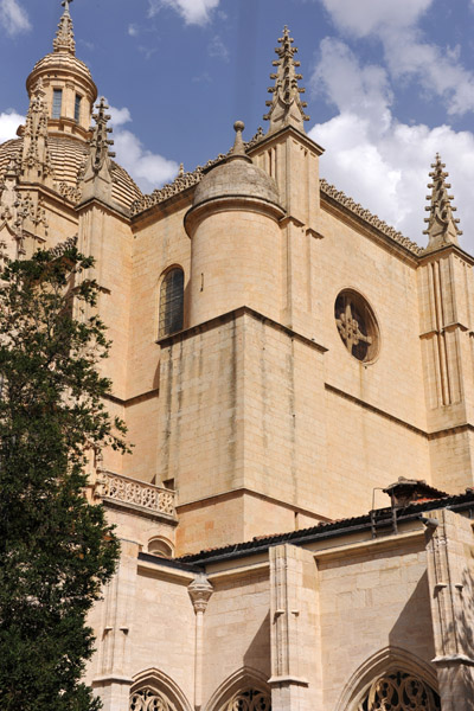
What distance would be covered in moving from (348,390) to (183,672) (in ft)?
37.4

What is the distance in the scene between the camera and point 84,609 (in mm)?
14266

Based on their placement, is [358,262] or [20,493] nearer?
[20,493]

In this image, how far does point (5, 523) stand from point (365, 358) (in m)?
16.6

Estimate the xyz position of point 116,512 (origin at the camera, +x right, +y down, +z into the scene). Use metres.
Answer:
(-2.64, 3.45, 22.31)

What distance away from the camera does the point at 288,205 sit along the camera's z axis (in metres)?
26.6

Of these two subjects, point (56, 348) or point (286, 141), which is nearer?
point (56, 348)

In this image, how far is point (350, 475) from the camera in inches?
1035

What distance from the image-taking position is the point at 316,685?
1669 cm

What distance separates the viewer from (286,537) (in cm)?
1903

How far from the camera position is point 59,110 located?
178ft

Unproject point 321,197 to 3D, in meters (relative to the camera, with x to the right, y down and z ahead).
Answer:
(2.38, -4.45, 28.52)

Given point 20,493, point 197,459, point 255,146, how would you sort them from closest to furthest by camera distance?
point 20,493, point 197,459, point 255,146

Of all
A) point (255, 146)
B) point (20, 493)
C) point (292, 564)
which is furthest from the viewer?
point (255, 146)

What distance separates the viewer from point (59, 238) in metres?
36.8

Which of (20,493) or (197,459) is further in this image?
(197,459)

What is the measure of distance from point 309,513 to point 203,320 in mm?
5457

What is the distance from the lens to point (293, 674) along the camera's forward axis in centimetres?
1620

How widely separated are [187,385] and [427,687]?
10.9m

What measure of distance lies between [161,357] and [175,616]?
8827 mm

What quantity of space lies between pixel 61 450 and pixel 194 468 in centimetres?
889

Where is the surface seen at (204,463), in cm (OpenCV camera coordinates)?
(-75, 248, 2325)

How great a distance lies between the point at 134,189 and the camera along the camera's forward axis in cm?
4828
